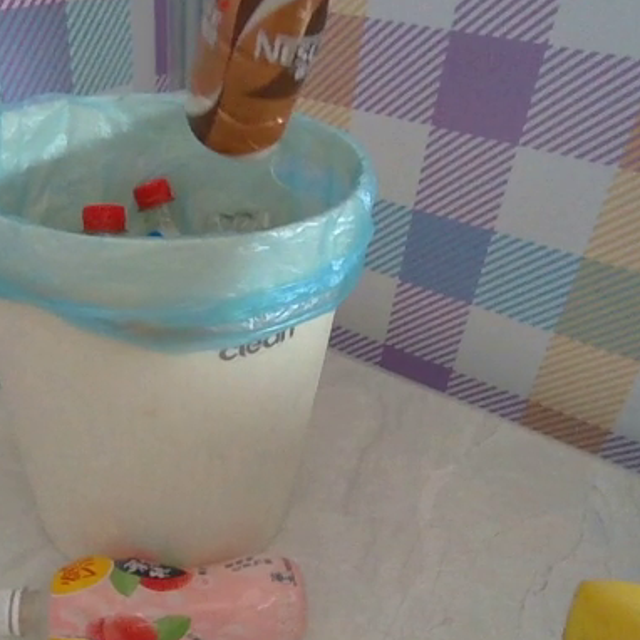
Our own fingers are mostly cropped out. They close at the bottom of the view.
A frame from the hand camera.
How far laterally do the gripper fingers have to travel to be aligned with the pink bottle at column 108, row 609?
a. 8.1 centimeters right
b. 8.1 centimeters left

b

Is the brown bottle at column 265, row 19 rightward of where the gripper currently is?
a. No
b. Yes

b

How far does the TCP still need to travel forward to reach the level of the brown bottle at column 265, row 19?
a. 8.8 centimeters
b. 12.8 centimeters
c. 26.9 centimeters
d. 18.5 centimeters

c

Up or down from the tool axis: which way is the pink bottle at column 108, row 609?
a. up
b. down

b

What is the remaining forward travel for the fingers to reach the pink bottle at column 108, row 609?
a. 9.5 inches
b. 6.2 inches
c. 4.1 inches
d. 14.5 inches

a

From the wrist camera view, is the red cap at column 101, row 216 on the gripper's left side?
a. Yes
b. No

a

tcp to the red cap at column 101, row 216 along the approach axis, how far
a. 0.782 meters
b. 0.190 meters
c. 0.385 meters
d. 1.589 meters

c

